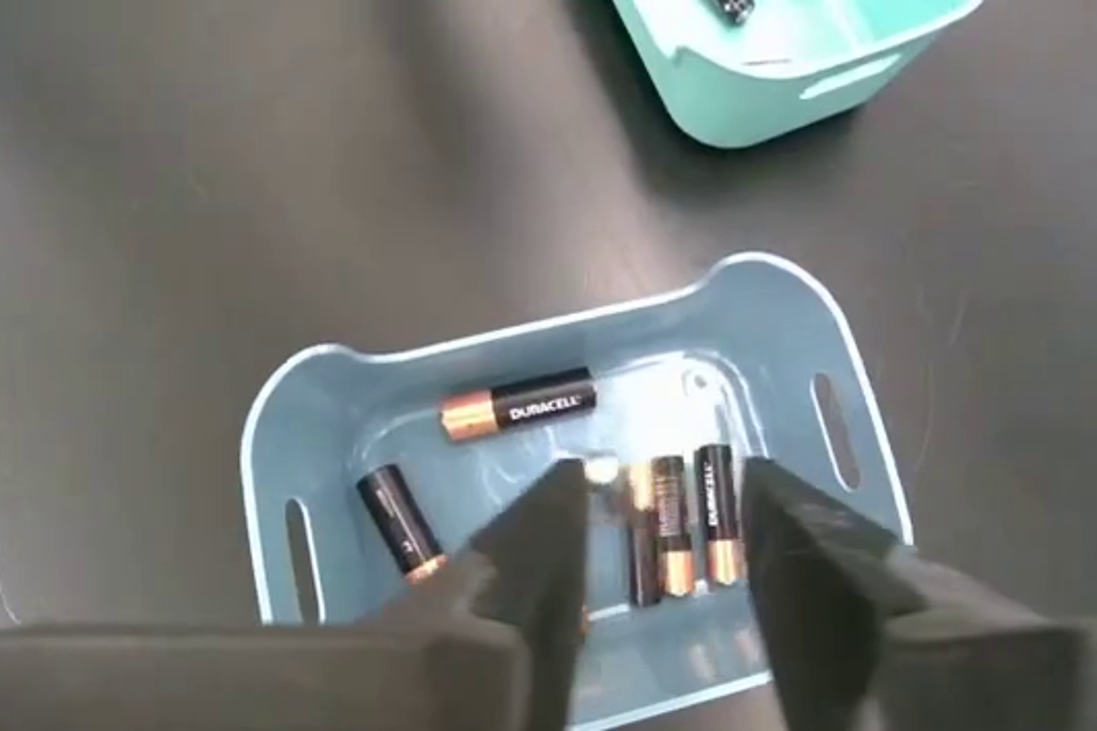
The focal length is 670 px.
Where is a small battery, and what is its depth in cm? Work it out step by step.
Location: (715, 478)
Edges: (711, 444), (726, 586)
Apparent size = sqrt((726 - 711)**2 + (586 - 444)**2) = 143 px
True size ~ 4.3 cm
Distance from the camera = focal length * true size / apparent size = 670 * 4.3 / 143 = 20.1 cm
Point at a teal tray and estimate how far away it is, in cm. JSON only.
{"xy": [757, 79], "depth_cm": 18.5}
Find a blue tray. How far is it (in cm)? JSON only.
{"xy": [705, 354], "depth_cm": 21.9}
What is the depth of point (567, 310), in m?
0.231
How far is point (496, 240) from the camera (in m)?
0.235
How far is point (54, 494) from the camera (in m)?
0.213
